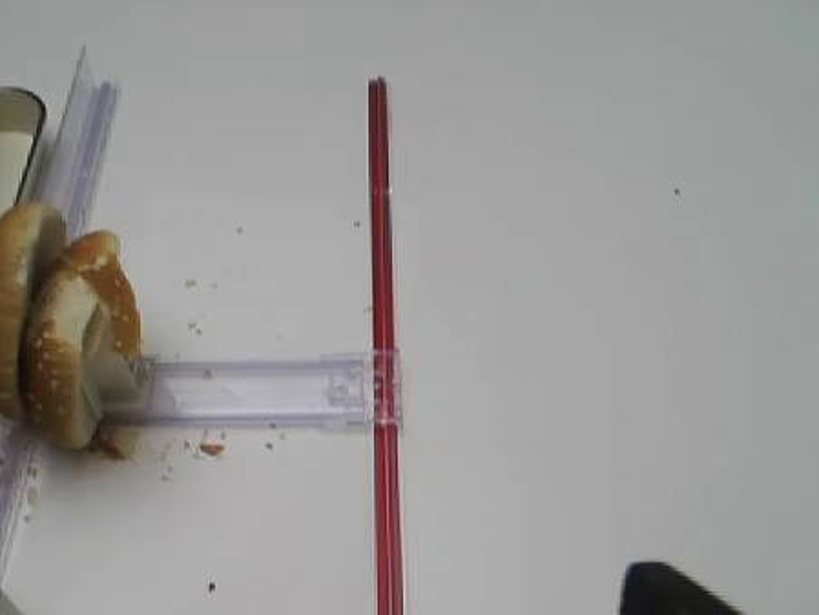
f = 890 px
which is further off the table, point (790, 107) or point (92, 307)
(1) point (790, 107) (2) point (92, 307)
2
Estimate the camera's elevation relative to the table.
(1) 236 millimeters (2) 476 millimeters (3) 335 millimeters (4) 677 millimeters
3
